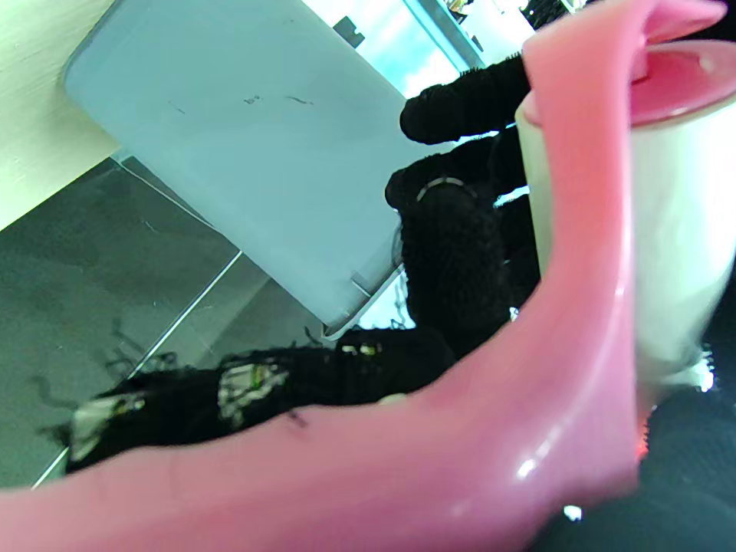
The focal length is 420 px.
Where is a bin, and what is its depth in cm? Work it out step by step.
Pixel: (247, 153)
Edge pixels: (192, 209), (339, 36)
Span in pixels = √((339 − 192)² + (209 − 36)²) = 227 px
True span ≈ 15.6 cm
Depth = focal length × true span / span in pixels = 420 × 15.6 / 227 = 28.9 cm
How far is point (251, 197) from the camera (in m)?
0.294
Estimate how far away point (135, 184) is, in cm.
48.0
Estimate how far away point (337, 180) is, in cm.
29.8
